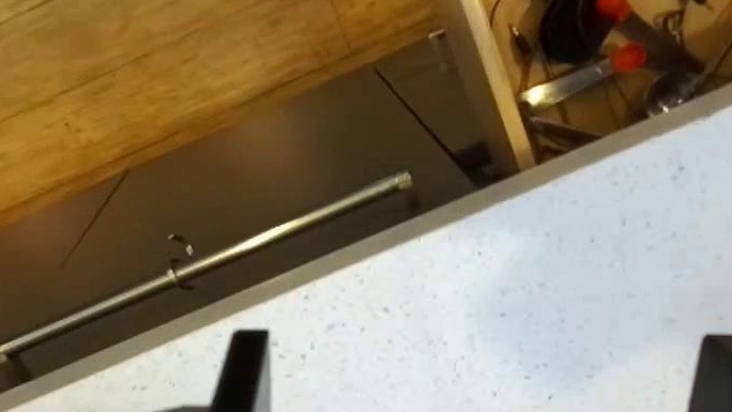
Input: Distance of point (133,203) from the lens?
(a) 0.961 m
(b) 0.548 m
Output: (a) 0.961 m
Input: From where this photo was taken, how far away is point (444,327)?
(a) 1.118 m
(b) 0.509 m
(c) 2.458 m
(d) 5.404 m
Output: (b) 0.509 m
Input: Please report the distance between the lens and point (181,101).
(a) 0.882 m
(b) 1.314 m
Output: (b) 1.314 m
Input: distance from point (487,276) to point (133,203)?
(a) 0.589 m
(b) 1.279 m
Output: (a) 0.589 m
